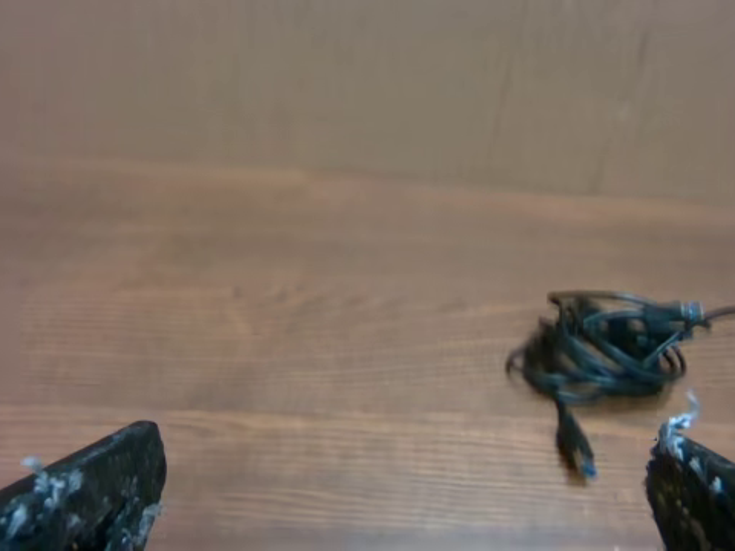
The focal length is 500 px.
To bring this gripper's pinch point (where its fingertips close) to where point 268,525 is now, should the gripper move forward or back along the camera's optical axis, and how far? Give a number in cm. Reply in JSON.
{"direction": "forward", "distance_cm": 15.3}

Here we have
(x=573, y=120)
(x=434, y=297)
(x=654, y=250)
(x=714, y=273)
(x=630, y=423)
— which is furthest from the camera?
(x=573, y=120)

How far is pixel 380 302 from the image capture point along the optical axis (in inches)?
15.87

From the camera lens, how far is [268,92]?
573 mm

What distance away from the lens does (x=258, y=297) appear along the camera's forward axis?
15.74 inches

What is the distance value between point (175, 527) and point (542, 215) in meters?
0.47

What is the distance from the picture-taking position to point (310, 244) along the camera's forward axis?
1.548 feet

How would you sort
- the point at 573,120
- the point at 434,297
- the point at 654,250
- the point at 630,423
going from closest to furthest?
the point at 630,423
the point at 434,297
the point at 654,250
the point at 573,120

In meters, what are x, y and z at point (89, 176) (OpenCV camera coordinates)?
(-0.295, -0.106, 0.558)

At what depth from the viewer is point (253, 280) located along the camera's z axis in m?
0.42

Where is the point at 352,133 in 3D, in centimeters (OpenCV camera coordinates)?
(-1.6, -16.8, 59.5)

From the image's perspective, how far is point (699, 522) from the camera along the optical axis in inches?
2.96

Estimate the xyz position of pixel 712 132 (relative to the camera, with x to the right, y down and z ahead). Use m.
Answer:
(0.431, -0.180, 0.581)

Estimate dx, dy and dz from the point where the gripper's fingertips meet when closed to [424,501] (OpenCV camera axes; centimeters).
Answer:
(2.3, 8.6, 16.6)

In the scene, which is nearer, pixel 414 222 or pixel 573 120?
pixel 414 222

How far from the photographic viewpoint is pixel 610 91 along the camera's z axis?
0.56m

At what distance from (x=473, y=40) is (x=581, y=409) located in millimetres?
411

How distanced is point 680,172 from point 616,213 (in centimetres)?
12.7

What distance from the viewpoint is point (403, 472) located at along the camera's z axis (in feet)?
0.90

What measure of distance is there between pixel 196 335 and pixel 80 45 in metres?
0.39

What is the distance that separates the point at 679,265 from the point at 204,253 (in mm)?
463

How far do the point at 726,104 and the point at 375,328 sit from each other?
1.737ft

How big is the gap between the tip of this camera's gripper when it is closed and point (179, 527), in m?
0.20

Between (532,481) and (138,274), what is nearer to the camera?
(532,481)

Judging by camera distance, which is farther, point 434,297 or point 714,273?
point 714,273

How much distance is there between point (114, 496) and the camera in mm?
84

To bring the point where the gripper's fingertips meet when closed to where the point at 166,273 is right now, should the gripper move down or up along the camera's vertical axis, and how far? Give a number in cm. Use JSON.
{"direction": "up", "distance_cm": 3.6}
